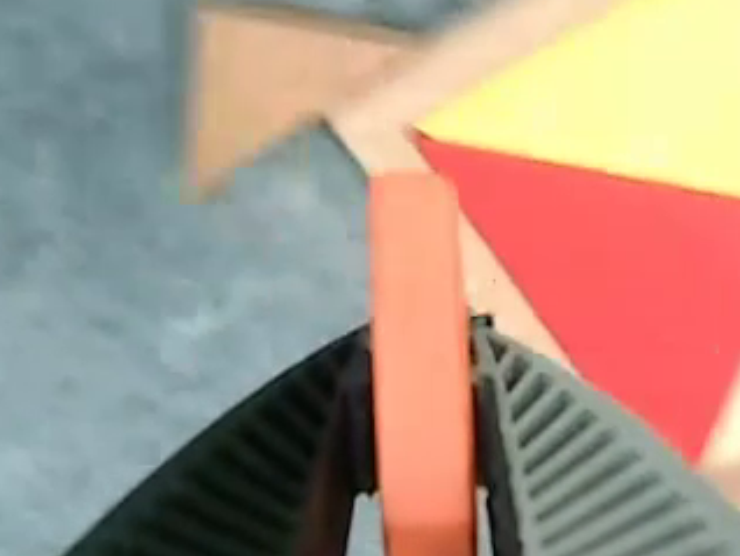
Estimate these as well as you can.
Say the depth of the point at x=150, y=84. Answer in centimetres.
17.4cm
At what distance from the camera does the point at x=166, y=394 appear (centimetres)?
20.9cm
Please estimate how far the point at x=289, y=117 lies from the point at x=166, y=394. Answer in centimetres.
6.8cm
i need the depth for the point at x=531, y=154
Answer in centimetres.
16.7cm
Depth reading at the point at x=487, y=101 (centimetres)?
16.3cm
Estimate the real-world distance between the point at x=531, y=154 and the point at x=73, y=147. Answer in centimetres.
7.7cm
Range to the point at x=541, y=61 (centimetres)?
15.9cm
